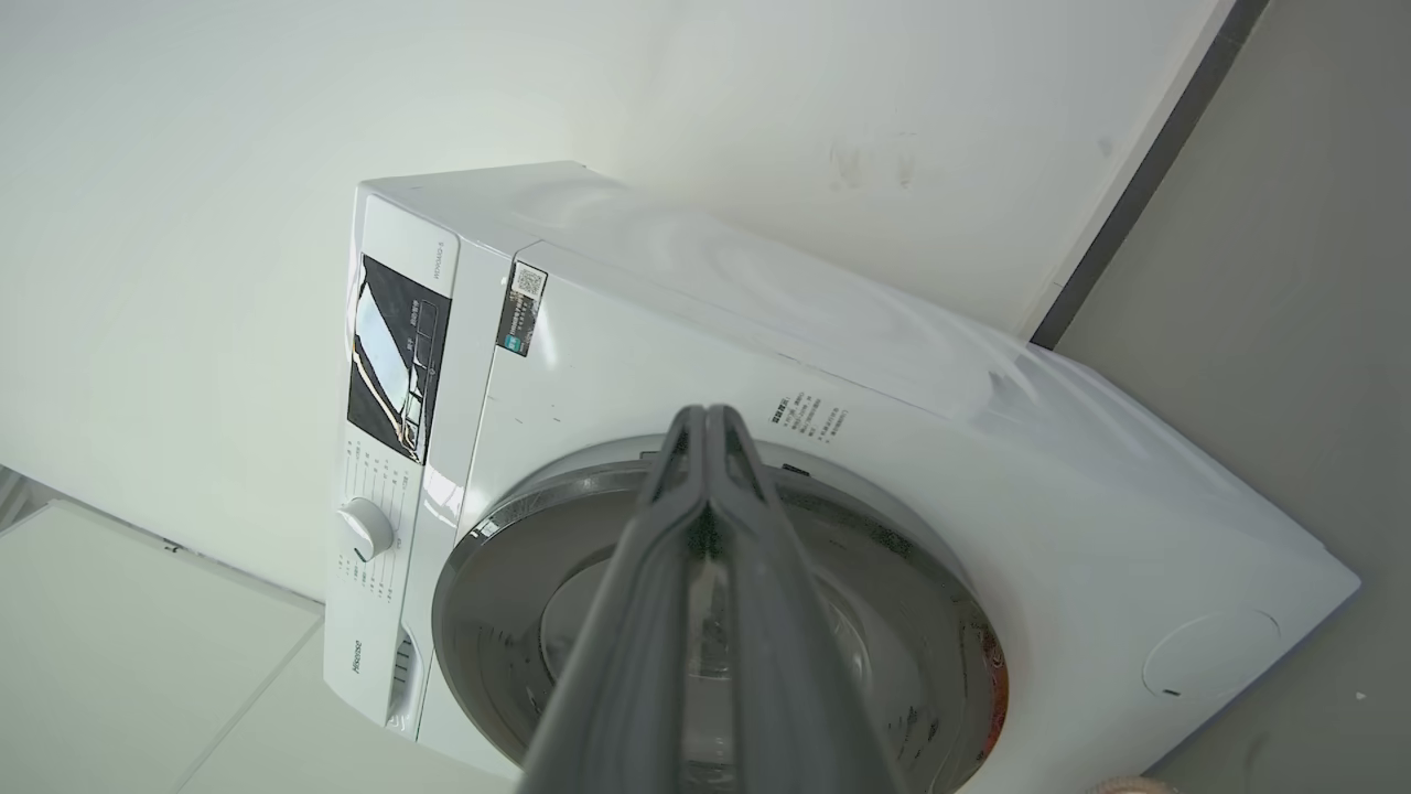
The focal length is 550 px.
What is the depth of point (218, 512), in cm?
128.1
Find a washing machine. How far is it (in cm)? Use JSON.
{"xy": [1070, 586], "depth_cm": 42.1}
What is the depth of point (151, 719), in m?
1.02
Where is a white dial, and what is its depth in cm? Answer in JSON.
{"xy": [365, 522], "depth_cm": 48.1}
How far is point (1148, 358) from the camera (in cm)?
73.0
